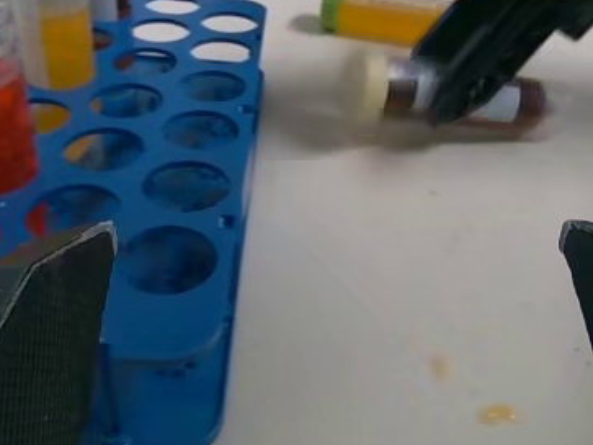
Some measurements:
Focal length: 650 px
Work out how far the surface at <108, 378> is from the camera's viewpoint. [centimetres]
16.1 cm or so.
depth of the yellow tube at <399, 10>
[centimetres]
The depth is 41.2 cm.
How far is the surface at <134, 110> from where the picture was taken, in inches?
Estimated at 10.2 in.
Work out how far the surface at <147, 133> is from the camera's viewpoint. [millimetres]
Looks like 229 mm.
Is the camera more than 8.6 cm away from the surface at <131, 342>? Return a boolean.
True
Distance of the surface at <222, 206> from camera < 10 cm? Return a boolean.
False
